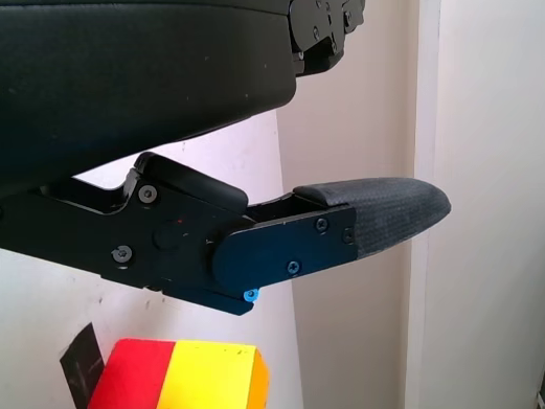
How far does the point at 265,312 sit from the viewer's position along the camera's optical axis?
0.637m

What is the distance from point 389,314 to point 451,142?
46.2cm

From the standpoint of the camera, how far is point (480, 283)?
3.447ft

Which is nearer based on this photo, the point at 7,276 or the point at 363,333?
the point at 7,276

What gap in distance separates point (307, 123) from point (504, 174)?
453 millimetres

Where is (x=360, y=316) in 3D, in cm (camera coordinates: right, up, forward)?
(23.0, -29.3, 109.1)

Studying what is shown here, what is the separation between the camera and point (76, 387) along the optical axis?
0.222 metres

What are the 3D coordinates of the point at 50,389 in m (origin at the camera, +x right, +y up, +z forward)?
(-0.111, -0.093, 0.204)

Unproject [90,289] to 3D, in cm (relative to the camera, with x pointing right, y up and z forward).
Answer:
(-10.5, -4.9, 23.5)

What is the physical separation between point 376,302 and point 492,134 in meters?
0.486

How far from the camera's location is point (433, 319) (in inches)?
43.98

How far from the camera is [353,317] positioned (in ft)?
3.594

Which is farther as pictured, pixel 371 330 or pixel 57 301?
pixel 371 330

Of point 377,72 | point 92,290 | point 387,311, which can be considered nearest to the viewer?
point 92,290

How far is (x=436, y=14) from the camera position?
68.1 cm

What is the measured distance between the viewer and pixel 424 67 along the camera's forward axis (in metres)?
0.721

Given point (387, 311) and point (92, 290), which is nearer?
point (92, 290)

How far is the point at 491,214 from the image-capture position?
96.5 centimetres

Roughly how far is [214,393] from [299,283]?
0.851 m

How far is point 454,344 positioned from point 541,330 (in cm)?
21.5

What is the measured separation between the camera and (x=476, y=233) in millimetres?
991

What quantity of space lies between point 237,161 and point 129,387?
0.315 meters

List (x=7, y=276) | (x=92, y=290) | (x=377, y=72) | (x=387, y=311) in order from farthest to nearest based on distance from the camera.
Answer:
(x=387, y=311)
(x=377, y=72)
(x=92, y=290)
(x=7, y=276)
